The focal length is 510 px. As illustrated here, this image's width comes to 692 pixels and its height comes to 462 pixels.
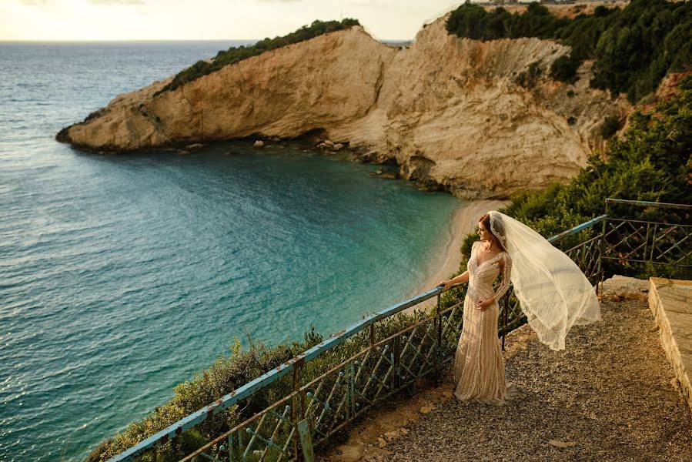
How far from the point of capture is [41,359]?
1633 cm

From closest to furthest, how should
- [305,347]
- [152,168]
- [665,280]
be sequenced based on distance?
[665,280] < [305,347] < [152,168]

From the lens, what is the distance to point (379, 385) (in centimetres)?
571

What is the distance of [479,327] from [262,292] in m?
15.3

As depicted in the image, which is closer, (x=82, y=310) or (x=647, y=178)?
(x=647, y=178)

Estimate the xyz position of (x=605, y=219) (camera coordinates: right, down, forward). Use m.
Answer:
(4.04, -0.19, 7.87)

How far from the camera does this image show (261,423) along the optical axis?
4156 mm

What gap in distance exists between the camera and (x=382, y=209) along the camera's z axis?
2900cm

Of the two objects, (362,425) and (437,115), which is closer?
(362,425)

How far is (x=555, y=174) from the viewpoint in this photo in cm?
2706

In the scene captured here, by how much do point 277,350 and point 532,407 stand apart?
5015 mm

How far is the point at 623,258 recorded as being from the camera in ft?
26.1

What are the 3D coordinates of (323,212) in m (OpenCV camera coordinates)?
(-1.28, -1.04, 29.00)

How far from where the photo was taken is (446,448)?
16.4 ft

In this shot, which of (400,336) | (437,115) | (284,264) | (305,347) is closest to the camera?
(400,336)

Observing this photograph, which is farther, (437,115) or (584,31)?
(437,115)

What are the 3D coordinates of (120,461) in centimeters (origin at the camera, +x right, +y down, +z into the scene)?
(-151, 154, 338)

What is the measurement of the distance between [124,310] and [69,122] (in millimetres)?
51383

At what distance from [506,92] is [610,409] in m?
25.2

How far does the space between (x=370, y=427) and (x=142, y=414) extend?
10.5 metres

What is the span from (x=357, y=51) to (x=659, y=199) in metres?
34.7

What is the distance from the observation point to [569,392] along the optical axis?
19.3 ft

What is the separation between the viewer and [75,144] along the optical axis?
47000 mm
